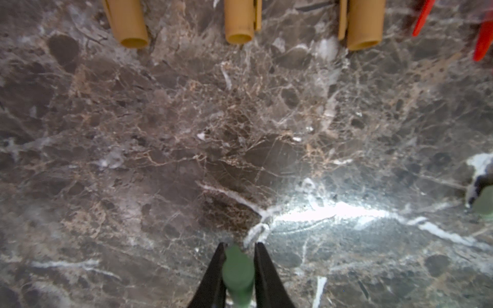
Am I, at my fingertips, closer than 30 centimetres to the tan caps at (240, 23)?
Answer: yes
